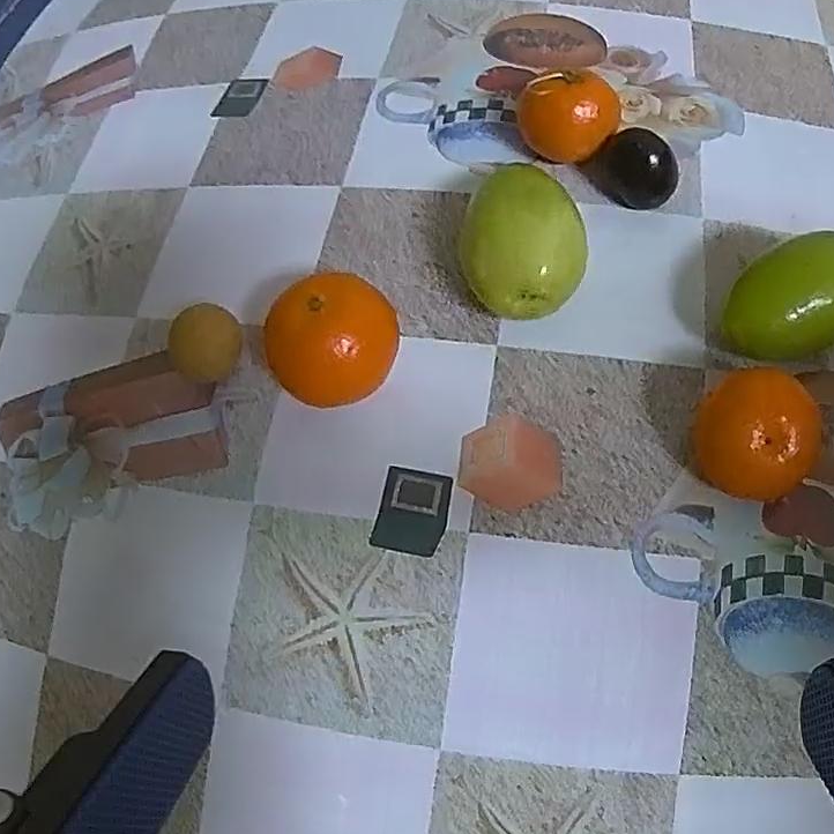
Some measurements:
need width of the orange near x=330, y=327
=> 0.039 m.
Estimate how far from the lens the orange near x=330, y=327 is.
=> 0.192 m.
